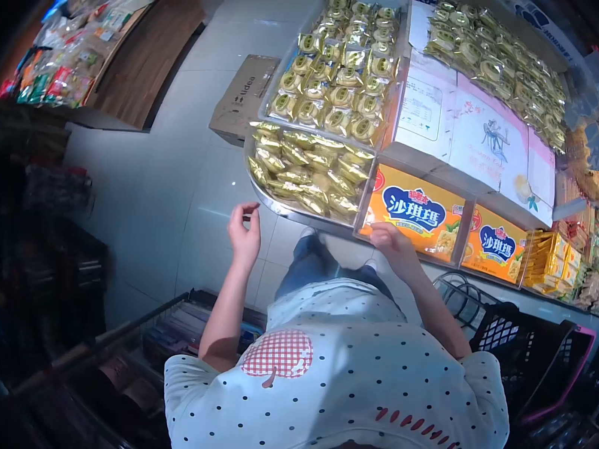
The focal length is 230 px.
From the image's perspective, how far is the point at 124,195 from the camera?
4.463 feet

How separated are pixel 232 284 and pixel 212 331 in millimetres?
97

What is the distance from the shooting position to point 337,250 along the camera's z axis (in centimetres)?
139.1

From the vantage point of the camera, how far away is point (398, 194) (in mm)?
501

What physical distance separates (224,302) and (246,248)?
10.7 cm

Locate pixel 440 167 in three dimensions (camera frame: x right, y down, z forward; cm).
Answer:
(30.9, -13.1, 43.3)

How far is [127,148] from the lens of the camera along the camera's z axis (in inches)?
51.45

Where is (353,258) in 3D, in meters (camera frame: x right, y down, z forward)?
(0.327, 0.206, 1.373)

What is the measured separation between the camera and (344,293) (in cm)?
36.9

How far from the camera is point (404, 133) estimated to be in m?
0.398

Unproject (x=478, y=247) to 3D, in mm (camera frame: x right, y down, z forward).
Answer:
(484, 57, 489)

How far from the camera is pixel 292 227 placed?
1.786 m

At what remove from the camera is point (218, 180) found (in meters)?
1.447

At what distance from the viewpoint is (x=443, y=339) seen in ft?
1.011
